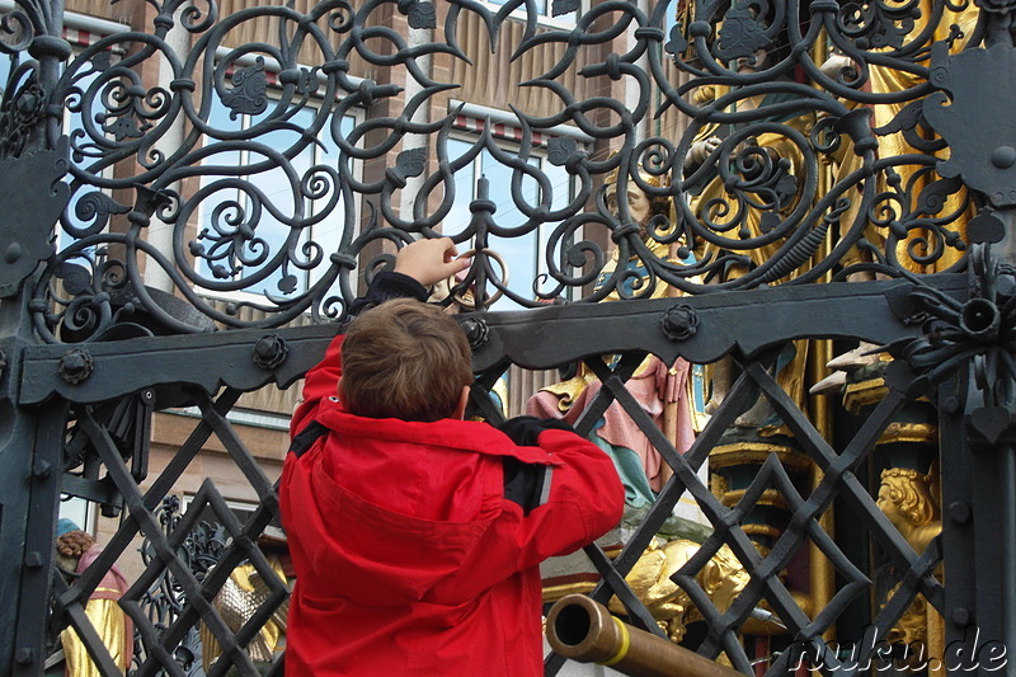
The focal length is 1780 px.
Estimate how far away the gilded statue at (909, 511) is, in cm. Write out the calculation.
Opposite edges: (917, 471), (918, 554)
Actual size ~ 28.4 cm
Size in pixels = sqrt((918 - 917)**2 + (554 - 471)**2) = 83 px
Distance from the camera = focal length * actual size / size in pixels = 1780 * 28.4 / 83 = 609.1 cm
